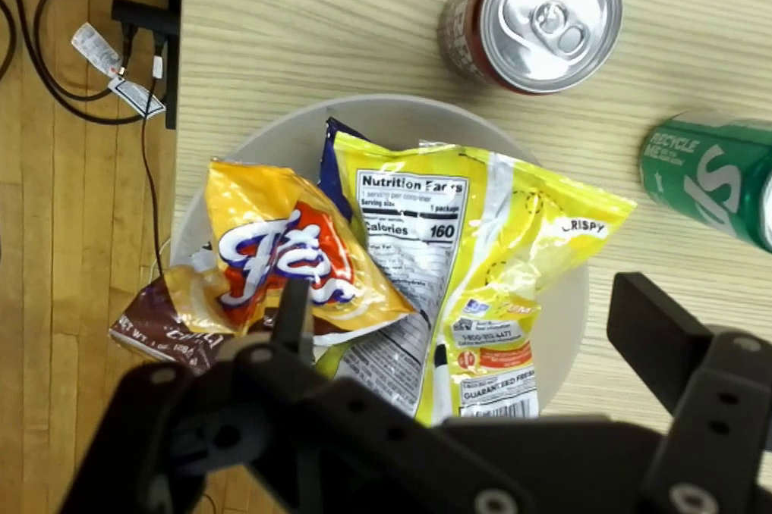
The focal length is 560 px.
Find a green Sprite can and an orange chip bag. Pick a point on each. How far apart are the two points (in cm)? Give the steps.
Green Sprite can: at (742, 171), depth ≈ 24.7 cm
Orange chip bag: at (282, 234), depth ≈ 21.1 cm
Gap in the image plane ≈ 20.1 cm
Depth gap = 24.7 − 21.1 = 3.6 cm
Straight-line distance = √(gap in the image plane² + depth gap²) = √(20.1² + 3.6²) = 20.4 cm
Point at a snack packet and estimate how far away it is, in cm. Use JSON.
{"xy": [475, 224], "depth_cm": 22.6}
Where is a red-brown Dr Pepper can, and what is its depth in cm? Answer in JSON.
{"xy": [529, 26], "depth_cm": 21.1}
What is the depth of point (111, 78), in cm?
104.6
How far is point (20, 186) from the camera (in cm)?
113.1
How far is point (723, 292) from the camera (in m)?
0.356
